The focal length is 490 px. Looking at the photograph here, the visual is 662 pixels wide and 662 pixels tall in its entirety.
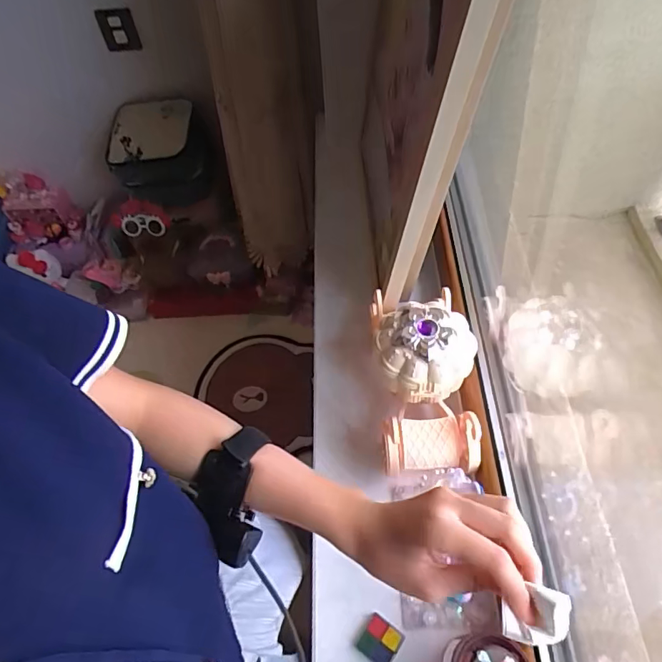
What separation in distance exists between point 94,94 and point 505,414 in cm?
130.0

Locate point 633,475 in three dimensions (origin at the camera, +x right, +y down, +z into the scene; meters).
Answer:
(0.708, 0.338, 1.136)

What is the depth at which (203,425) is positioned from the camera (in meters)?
0.361

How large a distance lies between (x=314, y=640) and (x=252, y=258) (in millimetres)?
1062

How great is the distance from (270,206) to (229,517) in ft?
3.480

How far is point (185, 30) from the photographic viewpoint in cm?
107.3

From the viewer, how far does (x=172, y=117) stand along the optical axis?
4.079 ft

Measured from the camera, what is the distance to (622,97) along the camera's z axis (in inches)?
50.24

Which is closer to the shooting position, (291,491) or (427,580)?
(427,580)

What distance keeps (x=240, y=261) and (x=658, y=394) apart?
118.8 centimetres

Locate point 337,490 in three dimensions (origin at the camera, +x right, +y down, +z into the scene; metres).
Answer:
(0.005, 0.113, 0.342)

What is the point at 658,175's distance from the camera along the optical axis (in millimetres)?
1473

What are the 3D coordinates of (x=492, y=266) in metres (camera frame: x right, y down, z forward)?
(0.290, -0.116, 0.870)

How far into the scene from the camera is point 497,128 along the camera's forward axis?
2.174ft

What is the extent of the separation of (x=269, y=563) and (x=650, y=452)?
41.74 inches

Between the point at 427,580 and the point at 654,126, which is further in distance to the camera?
the point at 654,126

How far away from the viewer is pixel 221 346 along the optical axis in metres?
1.518

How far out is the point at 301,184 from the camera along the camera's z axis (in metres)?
1.243

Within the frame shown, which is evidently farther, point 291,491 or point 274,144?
point 274,144

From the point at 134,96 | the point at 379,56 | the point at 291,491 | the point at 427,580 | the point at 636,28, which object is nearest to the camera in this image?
the point at 427,580

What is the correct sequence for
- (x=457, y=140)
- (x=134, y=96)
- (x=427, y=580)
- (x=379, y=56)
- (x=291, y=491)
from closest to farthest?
(x=427, y=580) < (x=291, y=491) < (x=457, y=140) < (x=379, y=56) < (x=134, y=96)

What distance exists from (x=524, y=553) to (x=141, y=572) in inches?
8.33

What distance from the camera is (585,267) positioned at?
1.431 m
